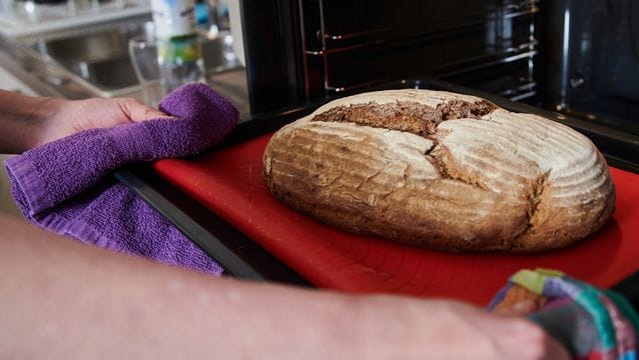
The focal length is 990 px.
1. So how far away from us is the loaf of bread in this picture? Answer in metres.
0.80
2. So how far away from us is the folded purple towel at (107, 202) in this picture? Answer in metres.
0.88
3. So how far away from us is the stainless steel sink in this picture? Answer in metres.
1.80
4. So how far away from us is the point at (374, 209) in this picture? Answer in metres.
0.80
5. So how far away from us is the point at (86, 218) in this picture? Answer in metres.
0.87
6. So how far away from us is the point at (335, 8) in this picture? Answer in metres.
1.00
